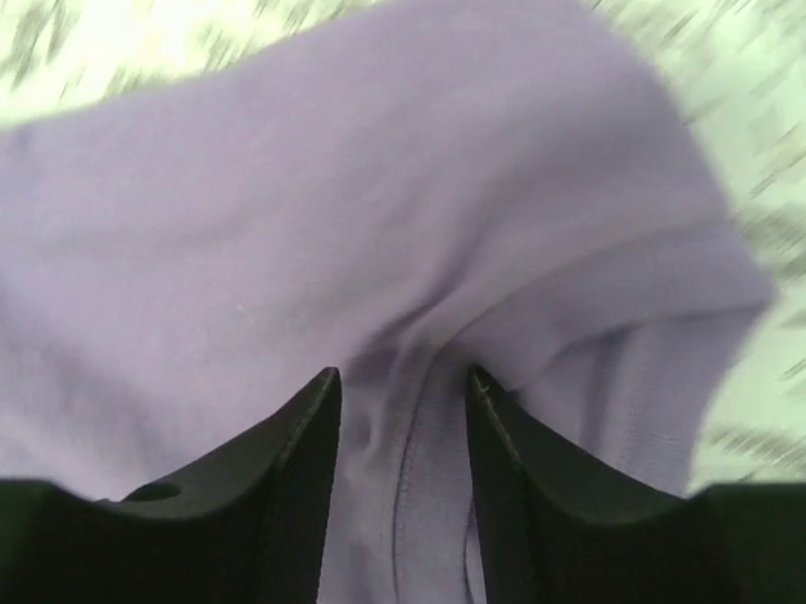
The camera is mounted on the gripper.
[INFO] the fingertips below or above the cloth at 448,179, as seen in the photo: below
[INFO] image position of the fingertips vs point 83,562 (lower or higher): higher
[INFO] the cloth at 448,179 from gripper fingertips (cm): 5.1
